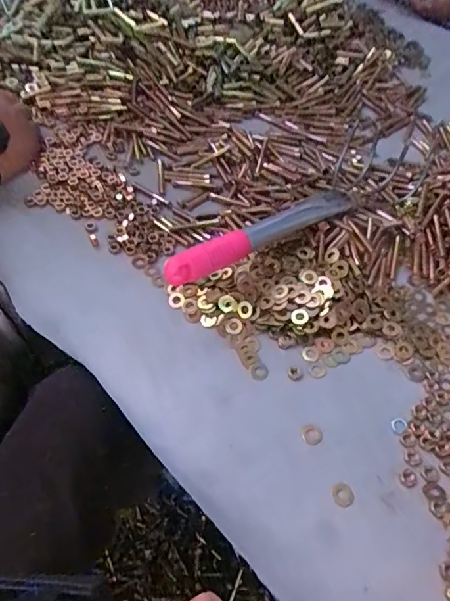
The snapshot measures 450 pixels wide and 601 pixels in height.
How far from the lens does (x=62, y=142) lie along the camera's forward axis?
0.673m

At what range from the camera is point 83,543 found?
81.8cm

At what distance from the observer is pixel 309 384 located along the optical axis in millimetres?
440

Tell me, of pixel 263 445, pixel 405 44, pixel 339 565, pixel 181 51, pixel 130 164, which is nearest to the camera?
pixel 339 565

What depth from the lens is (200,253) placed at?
1.364 ft

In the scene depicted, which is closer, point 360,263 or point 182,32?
point 360,263

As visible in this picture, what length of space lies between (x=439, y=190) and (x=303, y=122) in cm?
23.2

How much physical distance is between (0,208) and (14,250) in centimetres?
5.3

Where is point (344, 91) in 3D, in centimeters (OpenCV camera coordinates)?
(18.3, -32.0, 71.9)

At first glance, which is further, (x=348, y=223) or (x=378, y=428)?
(x=348, y=223)

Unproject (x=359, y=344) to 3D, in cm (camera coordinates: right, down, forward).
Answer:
(13.4, 4.4, 46.6)

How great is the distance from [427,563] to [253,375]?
0.199m

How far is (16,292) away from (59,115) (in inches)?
12.03

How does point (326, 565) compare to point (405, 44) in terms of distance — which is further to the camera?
point (405, 44)

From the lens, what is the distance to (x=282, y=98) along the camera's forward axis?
70.6 centimetres

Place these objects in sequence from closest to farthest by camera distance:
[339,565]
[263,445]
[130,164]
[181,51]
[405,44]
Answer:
[339,565] → [263,445] → [130,164] → [181,51] → [405,44]

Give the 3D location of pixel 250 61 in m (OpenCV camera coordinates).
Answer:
(0.039, -0.361, 0.711)

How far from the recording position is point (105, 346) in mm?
486

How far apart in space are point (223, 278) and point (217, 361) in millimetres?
97

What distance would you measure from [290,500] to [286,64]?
2.115ft

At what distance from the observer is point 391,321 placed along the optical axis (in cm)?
47.6

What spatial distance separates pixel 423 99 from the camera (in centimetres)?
73.8

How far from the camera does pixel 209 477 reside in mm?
398
